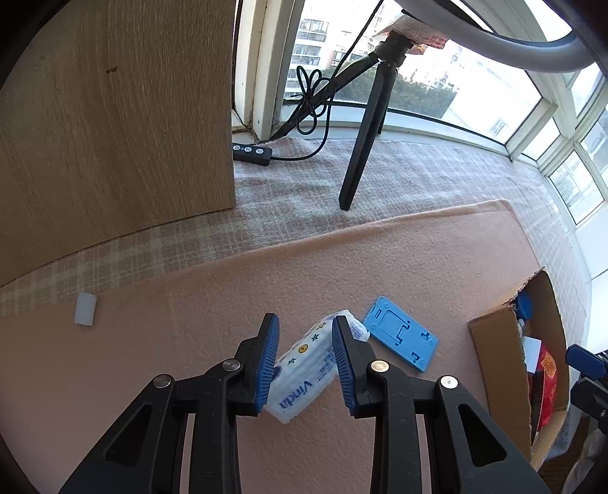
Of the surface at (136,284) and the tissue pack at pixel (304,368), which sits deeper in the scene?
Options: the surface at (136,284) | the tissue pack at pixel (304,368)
the surface at (136,284)

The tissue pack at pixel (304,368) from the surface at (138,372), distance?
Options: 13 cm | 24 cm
13 cm

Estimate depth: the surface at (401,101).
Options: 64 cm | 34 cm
34 cm

